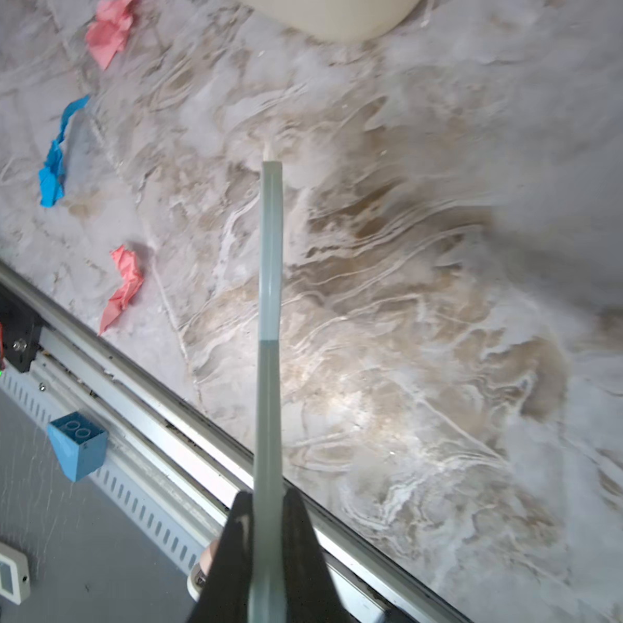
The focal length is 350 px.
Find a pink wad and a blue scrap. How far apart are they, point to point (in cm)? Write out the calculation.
Pink wad: pixel (107, 35), depth ≈ 30.4 cm
Blue scrap: pixel (52, 174), depth ≈ 34.5 cm
Gap in the image plane ≈ 12.2 cm
Depth gap = 34.5 − 30.4 = 4.1 cm
Distance = √(gap in the image plane² + depth gap²) = √(12.2² + 4.1²) = 12.9 cm
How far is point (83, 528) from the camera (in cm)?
39.0
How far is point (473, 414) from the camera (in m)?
0.214
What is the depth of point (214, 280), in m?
0.289
